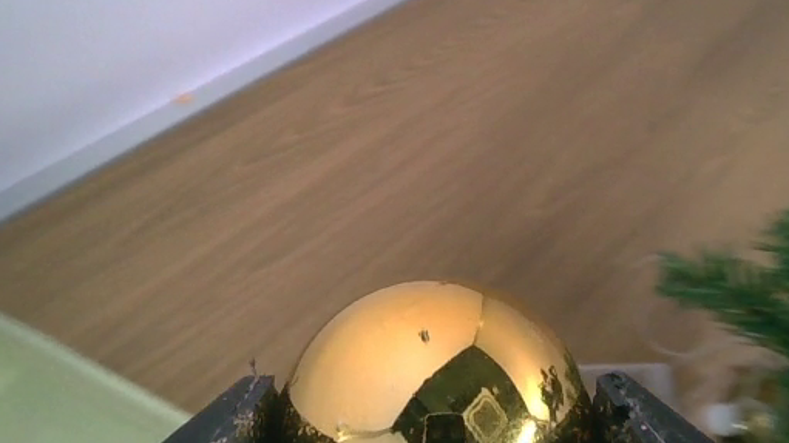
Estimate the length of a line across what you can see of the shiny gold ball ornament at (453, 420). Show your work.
Actual size ≈ 4.5 cm
Edge pixels: (280, 420), (590, 420)
Size in the image = 590 - 280 = 310 px
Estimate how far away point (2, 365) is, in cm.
34.4
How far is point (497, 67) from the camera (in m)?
0.537
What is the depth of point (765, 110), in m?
0.559
